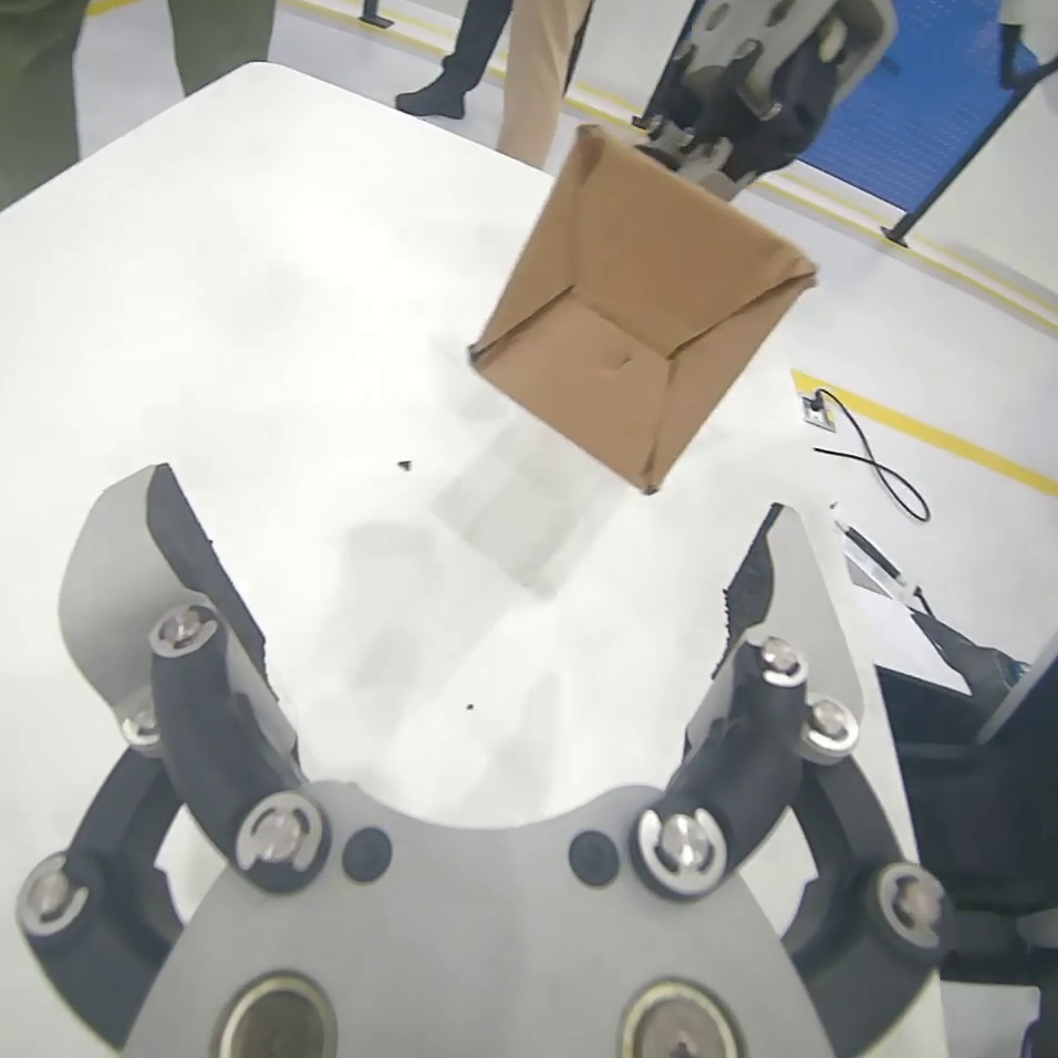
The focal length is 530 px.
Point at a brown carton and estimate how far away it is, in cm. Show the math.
Position in the image: (640, 297)
Edge pixels: (558, 431), (705, 191)
Size in the image = √((705 − 558)² + (431 − 191)²) = 281 px
Physical size ≈ 8.2 cm
Distance from the camera = focal length × physical size ÷ size in the image = 530 × 8.2 ÷ 281 = 15.5 cm
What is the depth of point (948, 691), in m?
0.607
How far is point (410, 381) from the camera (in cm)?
33.2
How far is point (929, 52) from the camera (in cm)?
212.9
